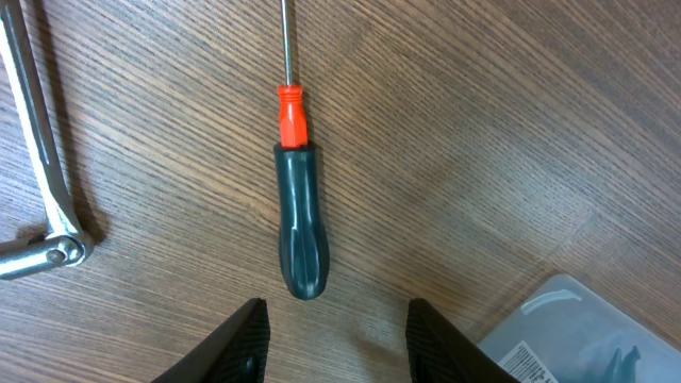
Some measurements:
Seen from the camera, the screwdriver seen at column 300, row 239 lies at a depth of 15.1 centimeters.
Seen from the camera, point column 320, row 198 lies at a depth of 16.5 centimeters.
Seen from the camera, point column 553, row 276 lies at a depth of 21.0 centimeters.
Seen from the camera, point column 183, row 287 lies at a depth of 17.3 centimeters.
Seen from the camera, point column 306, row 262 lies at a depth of 15.5 centimeters.
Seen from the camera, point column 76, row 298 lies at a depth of 16.6 centimeters.
